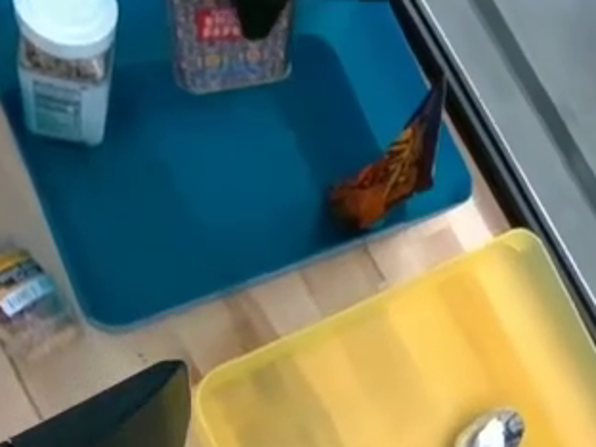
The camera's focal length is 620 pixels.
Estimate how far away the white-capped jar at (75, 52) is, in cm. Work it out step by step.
Actual span ≈ 4.4 cm
Opposite edges: (18, 52), (113, 52)
Span in pixels = 113 - 18 = 95 px
Depth = focal length · actual span / span in pixels = 620 · 4.4 / 95 = 28.7 cm
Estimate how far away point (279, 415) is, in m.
0.39
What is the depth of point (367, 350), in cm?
42.2
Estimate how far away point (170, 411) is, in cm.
9.8
